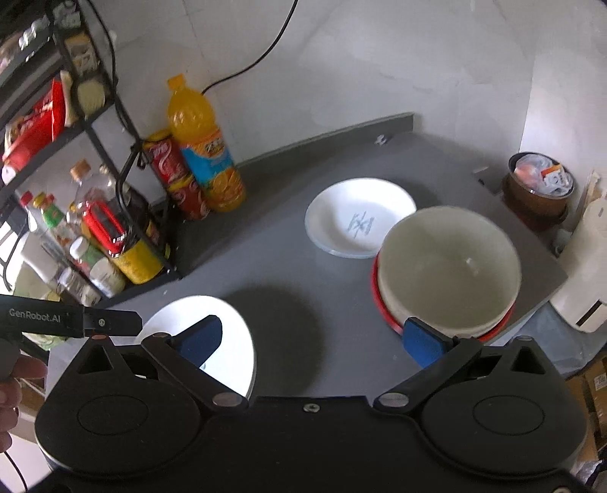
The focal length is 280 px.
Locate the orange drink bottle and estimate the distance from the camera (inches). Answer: column 205, row 152, 17 inches
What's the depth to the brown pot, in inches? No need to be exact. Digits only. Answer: 23
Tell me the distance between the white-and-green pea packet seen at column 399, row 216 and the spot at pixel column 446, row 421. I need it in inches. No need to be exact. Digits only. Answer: white-and-green pea packet not found
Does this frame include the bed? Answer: no
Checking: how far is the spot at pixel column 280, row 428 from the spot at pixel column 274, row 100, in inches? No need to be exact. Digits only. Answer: 22
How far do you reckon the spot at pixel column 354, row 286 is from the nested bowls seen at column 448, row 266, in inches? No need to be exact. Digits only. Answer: 5
